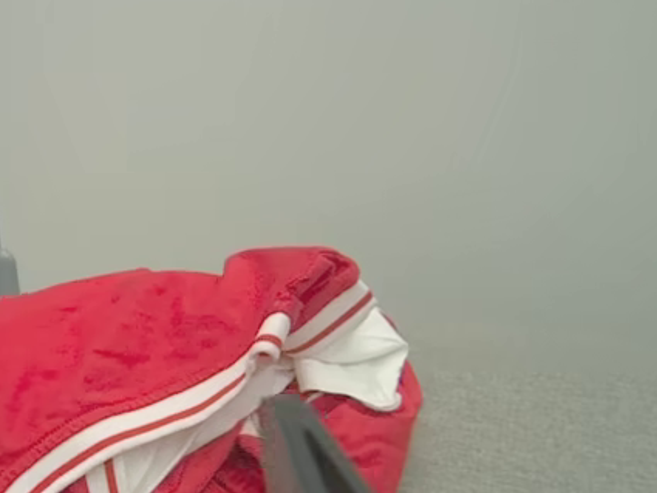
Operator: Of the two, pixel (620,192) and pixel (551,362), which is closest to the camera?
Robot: Pixel (551,362)
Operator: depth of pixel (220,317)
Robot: 32.1 centimetres
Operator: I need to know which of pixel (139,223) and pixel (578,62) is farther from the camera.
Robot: Pixel (139,223)
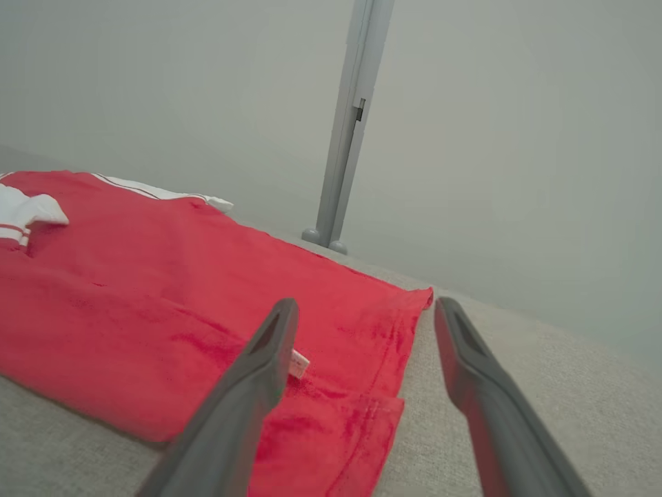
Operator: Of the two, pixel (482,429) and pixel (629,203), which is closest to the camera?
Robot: Pixel (482,429)
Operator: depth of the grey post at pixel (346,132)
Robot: 61.8 centimetres
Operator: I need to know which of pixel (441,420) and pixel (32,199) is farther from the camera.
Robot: Pixel (32,199)
